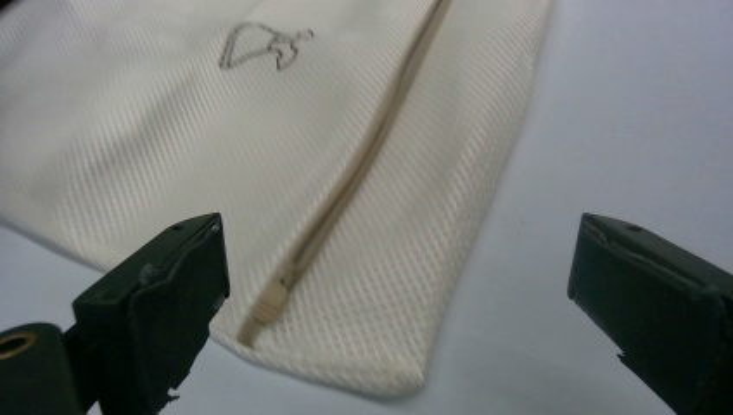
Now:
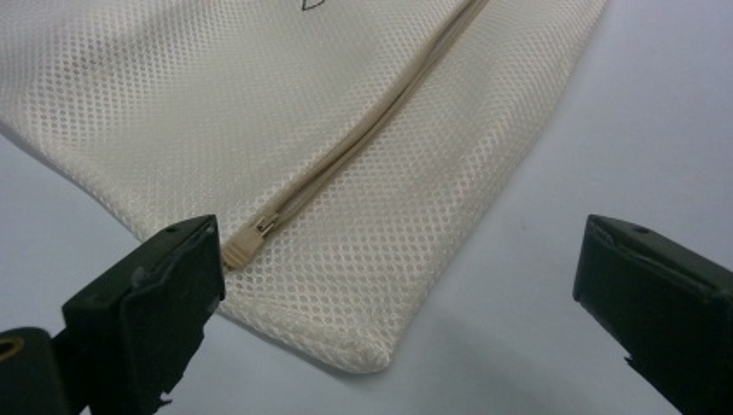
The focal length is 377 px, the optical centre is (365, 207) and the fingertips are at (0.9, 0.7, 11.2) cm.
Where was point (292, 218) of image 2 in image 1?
[309, 265]
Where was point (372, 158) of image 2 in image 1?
[369, 192]
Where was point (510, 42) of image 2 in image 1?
[472, 51]
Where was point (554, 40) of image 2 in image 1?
[511, 41]
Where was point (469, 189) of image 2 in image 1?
[462, 201]
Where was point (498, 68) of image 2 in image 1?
[465, 79]
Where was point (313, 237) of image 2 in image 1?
[331, 278]
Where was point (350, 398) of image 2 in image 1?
out of view
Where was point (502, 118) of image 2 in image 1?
[478, 126]
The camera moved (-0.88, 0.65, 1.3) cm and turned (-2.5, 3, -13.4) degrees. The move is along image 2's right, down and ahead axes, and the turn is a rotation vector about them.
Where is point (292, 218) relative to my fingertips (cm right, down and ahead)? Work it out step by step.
In image 1: (309, 265)
Lens distortion: small
Without the rotation = (309, 265) rotated by (2.5, -3, 13.4) degrees = (279, 232)
Disparity in y = 232 - 218 = 14 px
Pixels from centre = 232 - 207 = 25 px
Depth = (focal length * move down - pixels from centre * move ahead) / disparity = (377 * 0.65 - 25 * 1.3) / 14 = (245.05 - 32.5) / 14 = 212.55 / 14 = 15.2 cm
Right of the camera = (x - centre x) * depth / focal length = (292 - 365) * 15.2 / 377 = -2.9 cm
Down from the camera = (y - centre y) * depth / focal length = (218 - 207) * 15.2 / 377 = 0.4 cm
Offset = (right, down, depth) - fingertips = (-2.9, 0.4, 15.2) - (0.9, 0.7, 11.2) = (-3.8, -0.3, 4.0) cm
Between the fingers? no
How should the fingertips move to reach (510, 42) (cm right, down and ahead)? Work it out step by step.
In image 1: (472, 51)
Lens distortion: small, but the shift is too small to rely on once the turn is undone
Depth by eye: about 20.7 cm
Right of the camera = (x - centre x) * depth / focal length = (510 - 365) * 20.7 / 377 = 8.0 cm
Down from the camera = (y - centre y) * depth / focal length = (42 - 207) * 20.7 / 377 = -9.1 cm
Offset = (right, down, depth) - fingertips = (8.0, -9.1, 20.7) - (0.9, 0.7, 11.2) = (7.1, -9.8, 9.5) cm
Between the fingers? no
